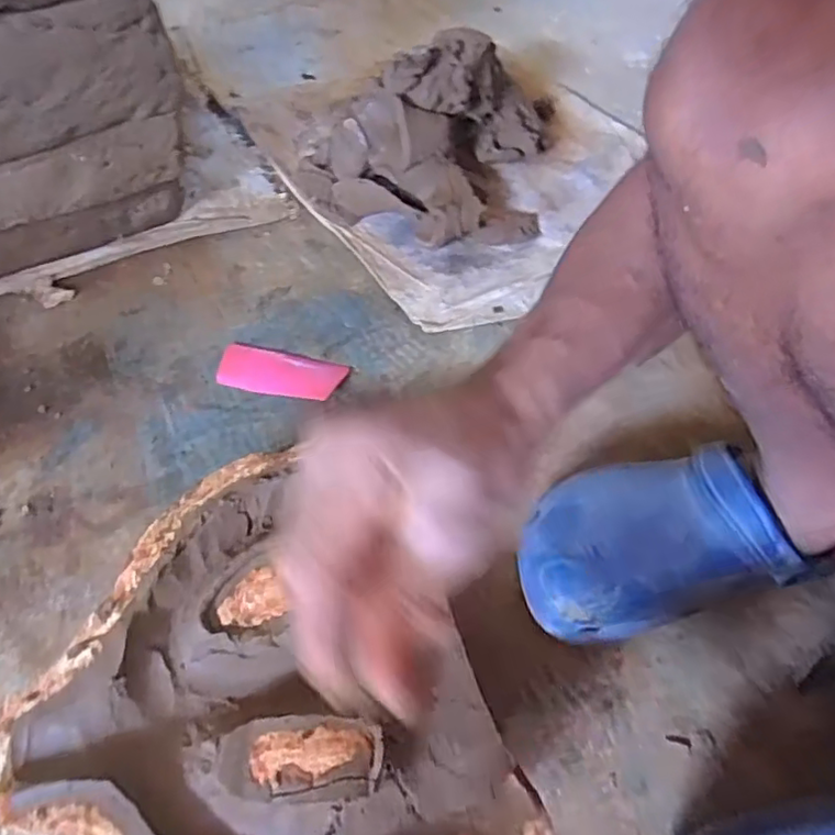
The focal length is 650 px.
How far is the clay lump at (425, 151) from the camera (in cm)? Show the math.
Edges: (301, 141), (548, 141)
Physical size ≈ 27.1 cm
Size in pixels = 548 - 301 = 247 px
Depth = focal length * physical size / size in pixels = 650 * 27.1 / 247 = 71.3 cm
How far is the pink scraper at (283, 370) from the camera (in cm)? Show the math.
Edges: (219, 362), (340, 386)
Physical size ≈ 10.9 cm
Size in pixels = sqrt((340 - 219)^2 + (386 - 362)^2) = 123 px
Depth = focal length * physical size / size in pixels = 650 * 10.9 / 123 = 57.6 cm
